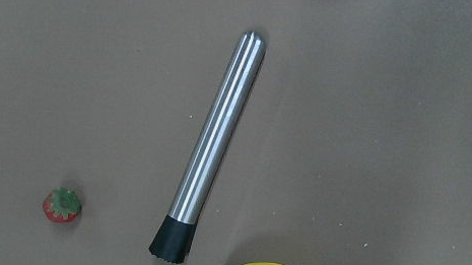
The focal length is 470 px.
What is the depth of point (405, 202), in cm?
36.6
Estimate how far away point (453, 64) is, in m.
0.36
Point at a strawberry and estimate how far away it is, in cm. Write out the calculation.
Location: (61, 206)
Edges: (43, 205), (80, 205)
Apparent size = 80 − 43 = 37 px
Actual size ≈ 3.2 cm
Distance from the camera = focal length × actual size / apparent size = 470 × 3.2 / 37 = 40.6 cm
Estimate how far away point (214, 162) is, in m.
0.40
